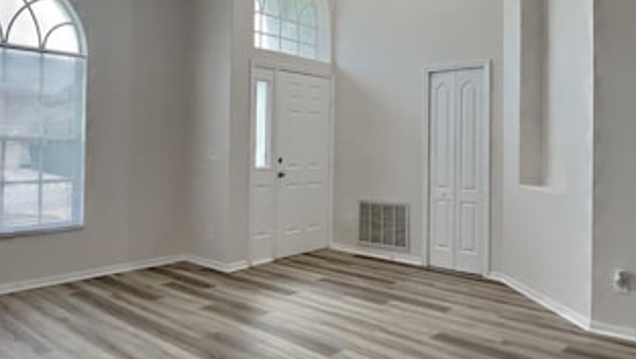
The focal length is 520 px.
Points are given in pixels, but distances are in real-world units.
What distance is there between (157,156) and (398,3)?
2905mm

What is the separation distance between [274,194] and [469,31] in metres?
2.45

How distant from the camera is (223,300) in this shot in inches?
157

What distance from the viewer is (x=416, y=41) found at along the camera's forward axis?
5.35 m

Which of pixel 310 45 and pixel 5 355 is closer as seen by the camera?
pixel 5 355

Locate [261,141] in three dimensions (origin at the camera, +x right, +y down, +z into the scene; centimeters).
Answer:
(-59, -38, 527)

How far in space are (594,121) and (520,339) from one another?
1.49m

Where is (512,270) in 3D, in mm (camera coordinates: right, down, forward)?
(1658, 787, 4662)

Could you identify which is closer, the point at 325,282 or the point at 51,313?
the point at 51,313

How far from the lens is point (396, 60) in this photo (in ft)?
18.0

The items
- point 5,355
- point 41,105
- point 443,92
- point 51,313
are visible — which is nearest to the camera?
point 5,355

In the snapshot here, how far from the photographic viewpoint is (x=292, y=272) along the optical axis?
16.1 feet

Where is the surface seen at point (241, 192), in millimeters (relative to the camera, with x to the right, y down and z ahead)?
(-767, 130, 5030)

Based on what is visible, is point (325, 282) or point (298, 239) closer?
point (325, 282)

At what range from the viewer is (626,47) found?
349cm

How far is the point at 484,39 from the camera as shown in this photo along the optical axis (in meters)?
4.94

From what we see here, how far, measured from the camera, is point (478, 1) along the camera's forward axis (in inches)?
196

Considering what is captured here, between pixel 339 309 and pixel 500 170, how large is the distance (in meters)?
2.08

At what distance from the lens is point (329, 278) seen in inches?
186

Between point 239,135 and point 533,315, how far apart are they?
2.90 meters

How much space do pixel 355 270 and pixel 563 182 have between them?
194cm

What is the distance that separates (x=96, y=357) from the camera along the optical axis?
283 centimetres

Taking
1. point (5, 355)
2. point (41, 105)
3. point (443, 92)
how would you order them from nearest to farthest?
point (5, 355)
point (41, 105)
point (443, 92)
